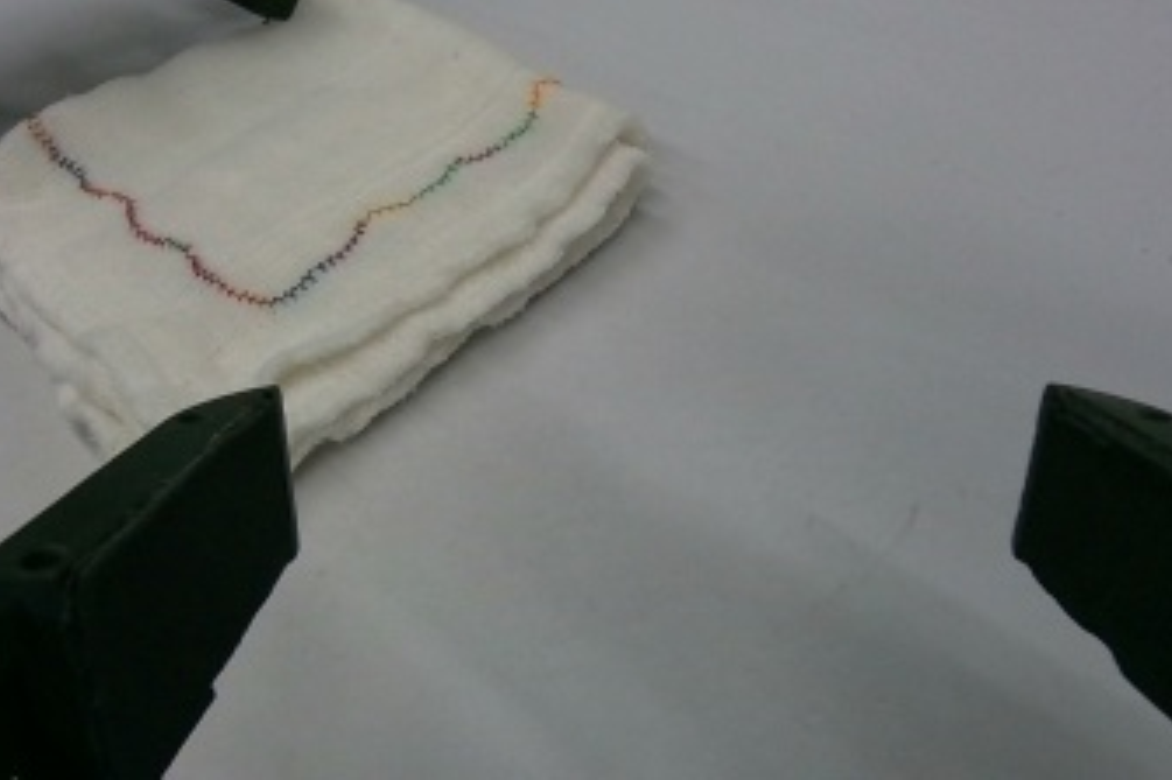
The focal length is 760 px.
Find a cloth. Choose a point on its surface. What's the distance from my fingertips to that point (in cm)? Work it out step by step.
Where the fingertips would meet: pixel (643, 404), depth ≈ 11.2 cm
Cloth: pixel (299, 239), depth ≈ 17.4 cm
Forward = object depth - fingertip depth = 17.4 - 11.2 = 6.2 cm
Right of the fingertips ≈ -7.4 cm
Down from the fingertips ≈ -3.4 cm
Total distance = sqrt(forward^2 + right^2 + down^2) = sqrt(6.2^2 + (-7.4)^2 + (-3.4)^2) = 10.2 cm
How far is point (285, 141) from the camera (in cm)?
19.7
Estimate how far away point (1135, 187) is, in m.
0.165
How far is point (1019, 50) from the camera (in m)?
0.197
